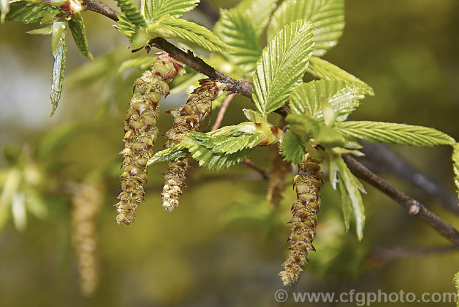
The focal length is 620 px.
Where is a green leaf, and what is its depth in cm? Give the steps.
Pixel: (283, 65)
Endpoints: (259, 111), (305, 21)
Size in the image = √((305 - 259)² + (111 - 21)²) = 101 px
True size ≈ 2.8 cm
Depth = focal length × true size / size in the image = 620 × 2.8 / 101 = 17.2 cm
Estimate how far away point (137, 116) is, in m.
0.165
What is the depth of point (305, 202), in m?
0.168
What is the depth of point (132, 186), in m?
0.160
